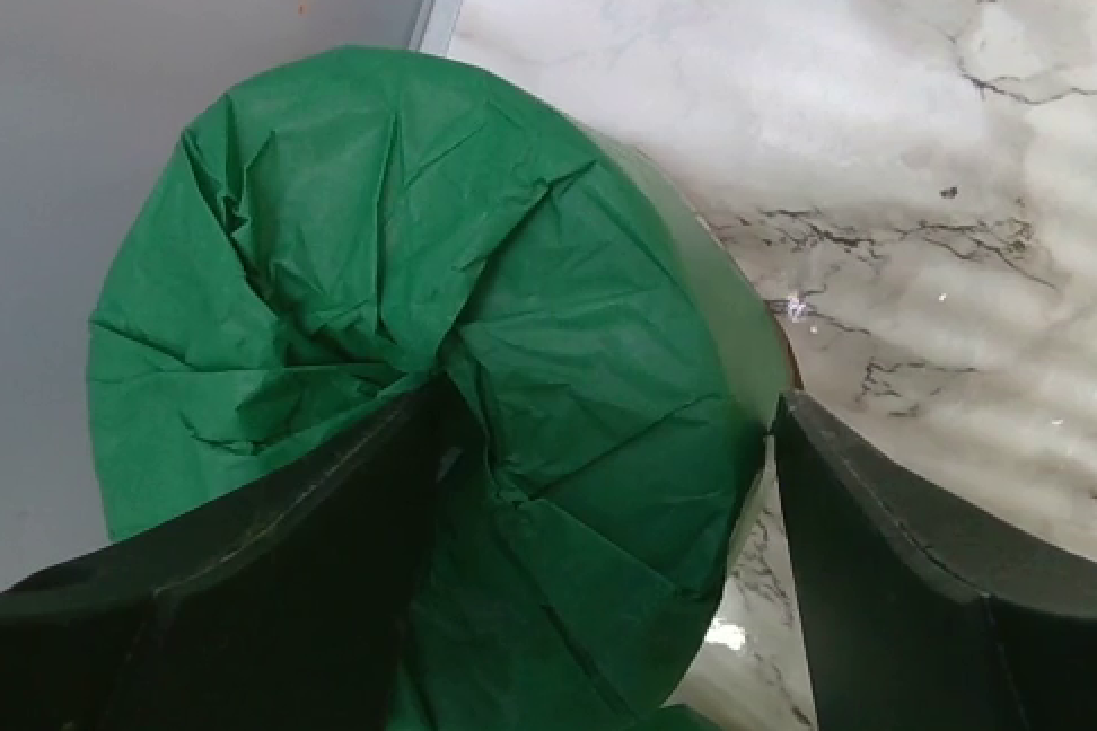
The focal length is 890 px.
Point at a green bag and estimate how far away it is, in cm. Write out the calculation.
Position in the image: (378, 219)
Endpoints: (181, 145), (687, 664)
Size in pixels = √((687 − 181)² + (664 − 145)²) = 725 px
True size ≈ 11.6 cm
Depth = focal length × true size ÷ size in pixels = 890 × 11.6 ÷ 725 = 14.2 cm
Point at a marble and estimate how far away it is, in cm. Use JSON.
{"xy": [980, 34], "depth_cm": 21.7}
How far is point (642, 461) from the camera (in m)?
0.133
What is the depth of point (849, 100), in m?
0.224
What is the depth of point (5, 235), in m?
0.178
